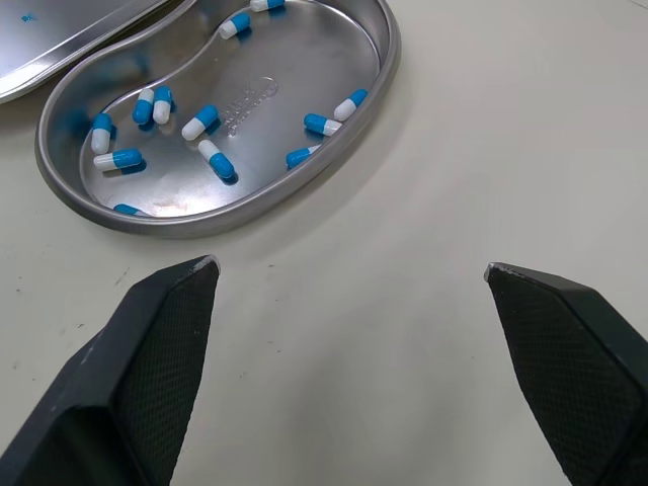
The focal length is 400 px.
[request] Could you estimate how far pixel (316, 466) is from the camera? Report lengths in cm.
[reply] roughly 12.3 cm
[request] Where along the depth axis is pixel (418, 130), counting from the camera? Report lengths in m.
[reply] roughly 0.190 m
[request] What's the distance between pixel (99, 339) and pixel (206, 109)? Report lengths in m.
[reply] roughly 0.150 m
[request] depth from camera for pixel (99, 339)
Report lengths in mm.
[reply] roughly 61 mm
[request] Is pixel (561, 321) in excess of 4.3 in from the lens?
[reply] no
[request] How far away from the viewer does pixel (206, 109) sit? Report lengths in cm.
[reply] roughly 18.6 cm
